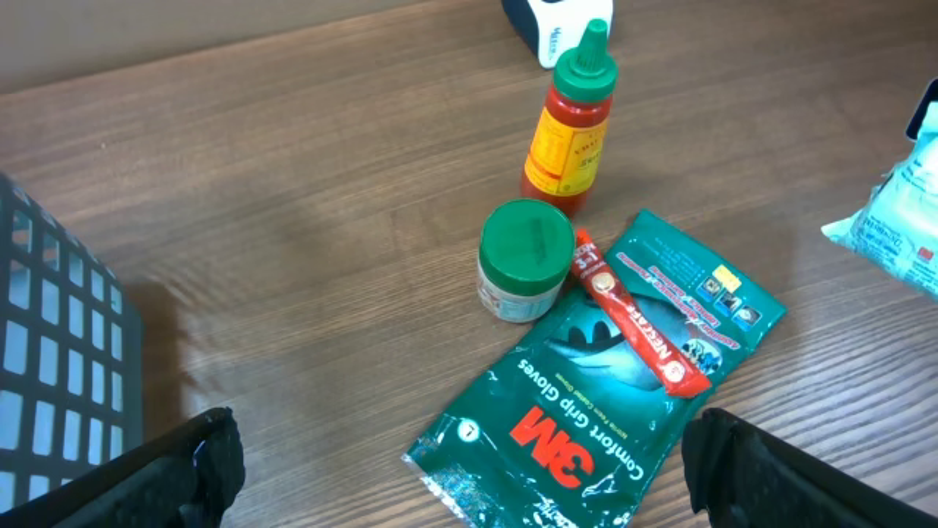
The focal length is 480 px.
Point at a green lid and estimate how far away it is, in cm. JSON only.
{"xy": [525, 248], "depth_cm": 32.4}
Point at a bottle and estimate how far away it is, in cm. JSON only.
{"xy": [562, 163], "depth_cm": 35.8}
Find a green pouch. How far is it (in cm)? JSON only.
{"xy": [543, 452], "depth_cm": 32.6}
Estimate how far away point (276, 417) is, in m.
0.354
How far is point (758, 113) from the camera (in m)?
0.492
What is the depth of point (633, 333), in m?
0.363
